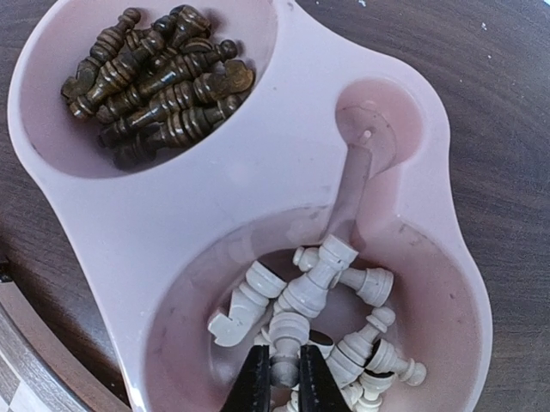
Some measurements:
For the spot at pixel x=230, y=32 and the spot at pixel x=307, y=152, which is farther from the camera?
spot at pixel x=230, y=32
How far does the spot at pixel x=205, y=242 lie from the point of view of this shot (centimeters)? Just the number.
8
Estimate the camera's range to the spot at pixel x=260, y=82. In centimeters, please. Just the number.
9
